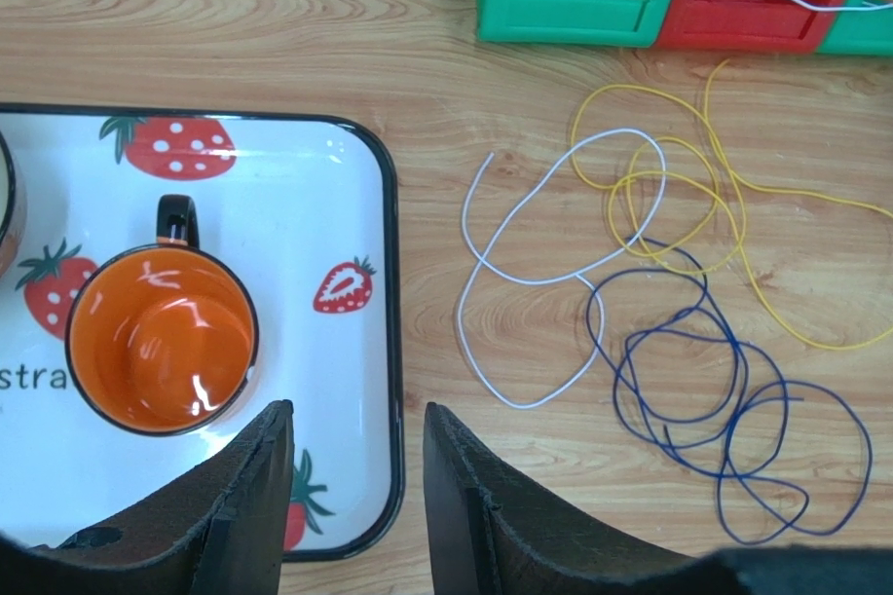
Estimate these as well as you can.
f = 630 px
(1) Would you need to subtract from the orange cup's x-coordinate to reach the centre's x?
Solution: No
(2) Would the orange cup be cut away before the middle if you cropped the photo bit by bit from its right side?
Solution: No
